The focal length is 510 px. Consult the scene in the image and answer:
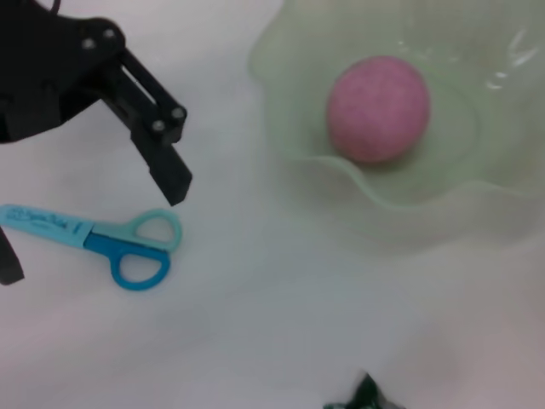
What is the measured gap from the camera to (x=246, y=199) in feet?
1.102

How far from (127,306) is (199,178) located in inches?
3.82

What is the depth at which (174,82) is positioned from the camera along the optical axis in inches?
15.80

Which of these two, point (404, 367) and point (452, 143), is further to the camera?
point (452, 143)

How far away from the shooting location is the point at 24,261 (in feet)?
1.040

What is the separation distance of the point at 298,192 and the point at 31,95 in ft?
0.623

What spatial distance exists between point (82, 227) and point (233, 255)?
0.095m

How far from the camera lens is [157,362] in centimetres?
27.8

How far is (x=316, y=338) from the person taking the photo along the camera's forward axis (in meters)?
0.282

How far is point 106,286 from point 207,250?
62 mm

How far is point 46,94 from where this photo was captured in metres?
0.180

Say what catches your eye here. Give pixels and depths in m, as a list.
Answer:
- fruit plate [502,59]: 0.366 m

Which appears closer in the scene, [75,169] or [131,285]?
[131,285]

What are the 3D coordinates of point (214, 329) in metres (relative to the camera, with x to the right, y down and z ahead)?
(-0.036, 0.069, 0.287)

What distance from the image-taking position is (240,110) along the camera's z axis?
38.2 centimetres

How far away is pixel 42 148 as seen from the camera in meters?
0.368

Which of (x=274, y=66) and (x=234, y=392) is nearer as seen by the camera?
(x=234, y=392)

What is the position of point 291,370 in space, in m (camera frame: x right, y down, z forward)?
(0.007, 0.086, 0.272)
